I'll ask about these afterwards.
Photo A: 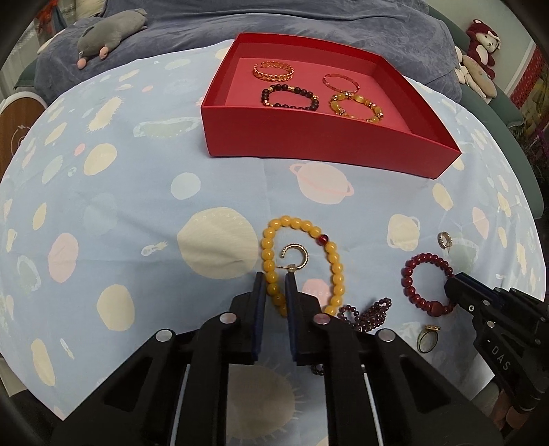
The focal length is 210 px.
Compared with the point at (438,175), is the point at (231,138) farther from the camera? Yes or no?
no
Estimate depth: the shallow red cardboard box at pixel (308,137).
5.8 inches
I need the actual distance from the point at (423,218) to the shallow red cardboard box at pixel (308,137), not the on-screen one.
5.0 inches
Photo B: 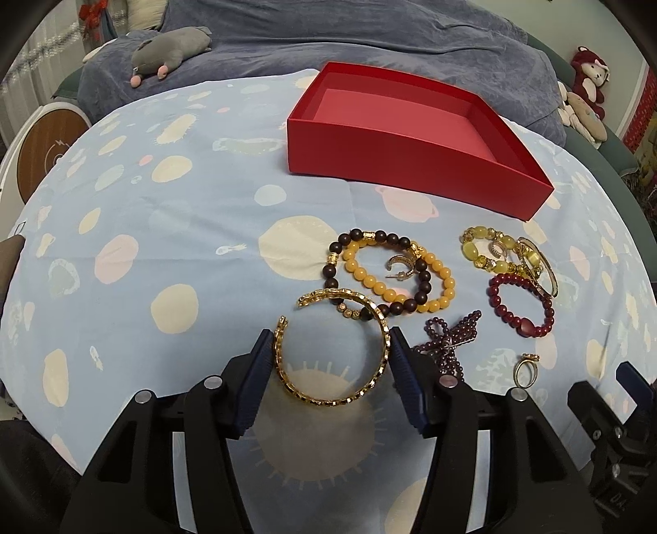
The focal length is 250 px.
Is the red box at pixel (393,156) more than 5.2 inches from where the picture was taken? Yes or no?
yes
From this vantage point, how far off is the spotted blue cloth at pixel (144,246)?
6.0 inches
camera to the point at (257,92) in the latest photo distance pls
12.2 inches
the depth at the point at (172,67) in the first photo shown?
9.7 inches
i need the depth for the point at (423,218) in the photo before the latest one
6.3 inches
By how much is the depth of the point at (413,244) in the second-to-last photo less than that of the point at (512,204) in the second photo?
1.5 inches
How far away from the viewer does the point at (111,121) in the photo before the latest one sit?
7.1 inches
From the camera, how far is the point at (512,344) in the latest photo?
5.2 inches
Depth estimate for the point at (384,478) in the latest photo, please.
3.6 inches
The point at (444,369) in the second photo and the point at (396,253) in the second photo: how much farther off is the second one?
1.7 inches
